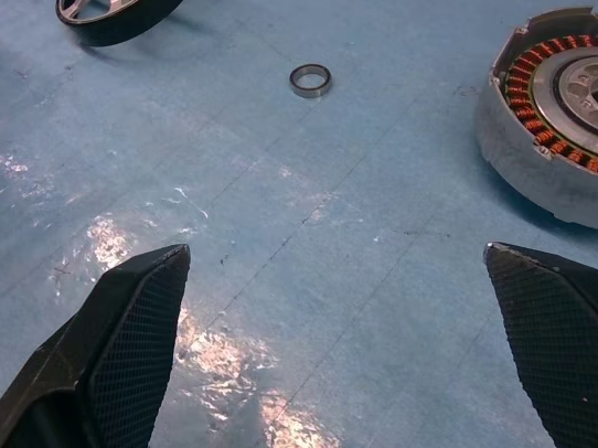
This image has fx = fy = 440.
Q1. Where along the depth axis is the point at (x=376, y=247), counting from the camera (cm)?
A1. Depth: 17.2 centimetres.

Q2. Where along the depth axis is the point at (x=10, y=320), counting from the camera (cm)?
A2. Depth: 16.3 centimetres.

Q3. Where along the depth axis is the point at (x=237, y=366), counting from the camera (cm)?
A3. Depth: 15.1 centimetres.

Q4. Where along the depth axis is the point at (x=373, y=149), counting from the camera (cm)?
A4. Depth: 19.7 centimetres.

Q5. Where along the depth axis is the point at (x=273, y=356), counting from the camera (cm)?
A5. Depth: 15.3 centimetres.

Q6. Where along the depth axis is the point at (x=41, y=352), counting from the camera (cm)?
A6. Depth: 6.3 centimetres.

